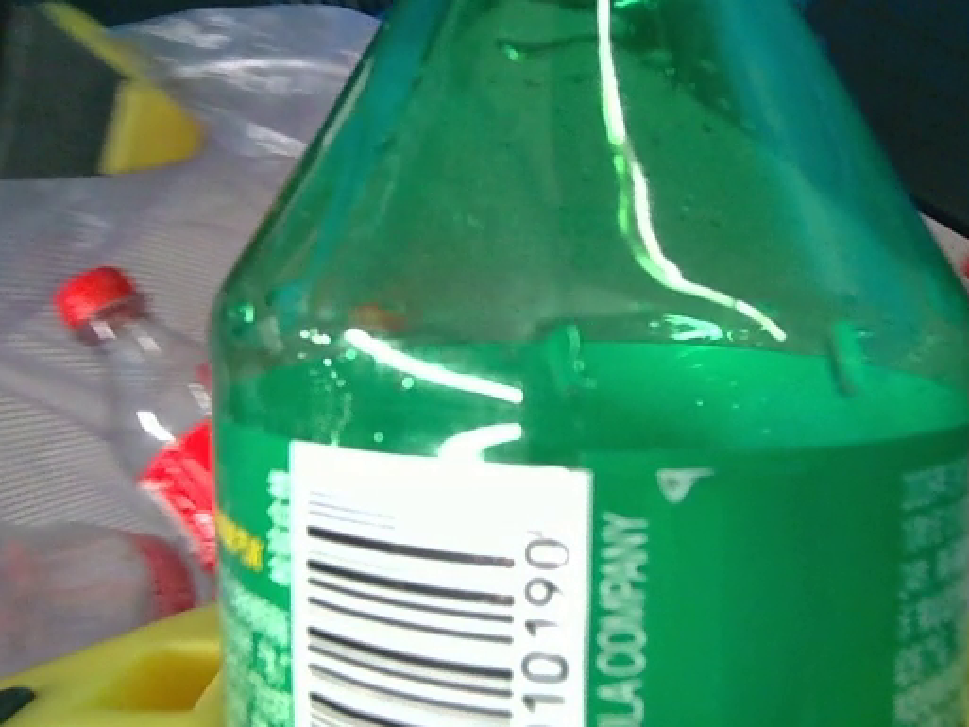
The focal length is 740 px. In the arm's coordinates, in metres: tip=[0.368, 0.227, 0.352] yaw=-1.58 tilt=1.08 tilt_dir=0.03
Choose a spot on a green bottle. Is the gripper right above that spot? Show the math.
Green bottle: pixel (597, 440)
Spot straight below the gripper: (572, 606)
Error right in the picture ≈ 0.005 m
Error up in the picture ≈ -0.005 m (as if seen from straight overhead; perspective puts the point's pixel above the landing spot)
Picture right, in the arm's axes = (cos(yaw), sin(yaw)) = (cos(-1.58), sin(-1.58)) = (-0.009, -1.000)
Picture up, in the arm's axes = (-sin(yaw), cos(yaw)) = (1.000, -0.009)
Move = error right * picture right + error up * picture up = 0.005 * (-0.009, -1.000) + (-0.005) * (1.000, -0.009) = (-0.005, -0.005) m
Goal = tip + move = (0.368, 0.227) + (-0.005, -0.005) = (0.363, 0.222) m
Length of the move = sqrt((-0.005)^2 + (-0.005)^2) = 0.007 m
Lined up (within 0.02 m)? 0.007 < 0.02, so yes
